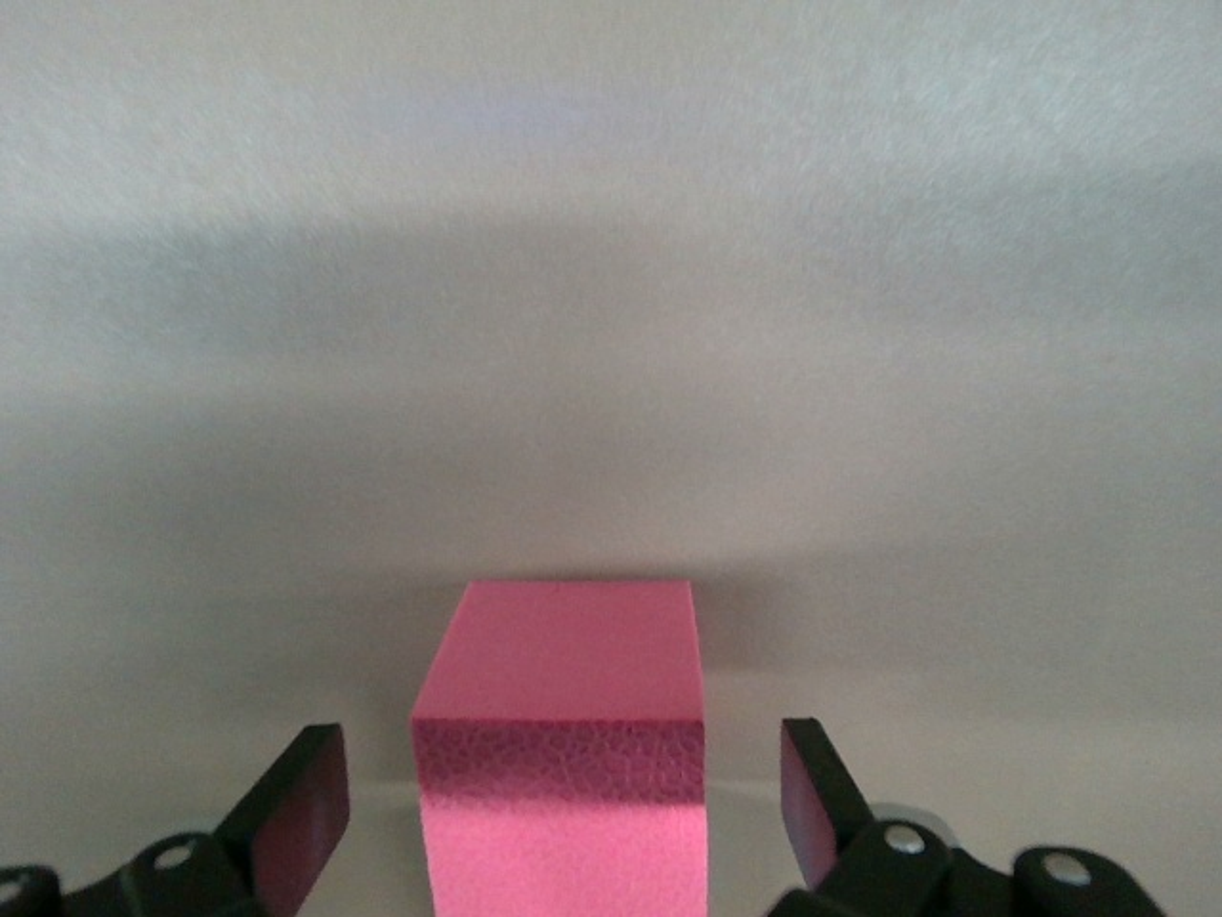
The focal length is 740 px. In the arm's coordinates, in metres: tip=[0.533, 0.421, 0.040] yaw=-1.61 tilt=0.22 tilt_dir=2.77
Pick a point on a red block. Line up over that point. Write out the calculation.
Red block: pixel (558, 738)
Going straight down, the gripper lands at: (567, 730)
Error right in the picture ≈ 0.001 m
Error up in the picture ≈ 0.015 m
Picture right, in the arm's axes = (cos(yaw), sin(yaw)) = (cos(-1.61), sin(-1.61)) = (-0.039, -0.999)
Picture up, in the arm's axes = (-sin(yaw), cos(yaw)) = (0.999, -0.039)
Move = error right × picture right + error up × picture up = 0.001 × (-0.039, -0.999) + 0.015 × (0.999, -0.039) = (0.015, -0.002) m
New position = tip + move = (0.533, 0.421) + (0.015, -0.002) = (0.548, 0.419) m
Distance to move = √(0.015² + (-0.002)²) = 0.015 m
Already lined up (within 0.02 m)? 0.015 < 0.02, so yes
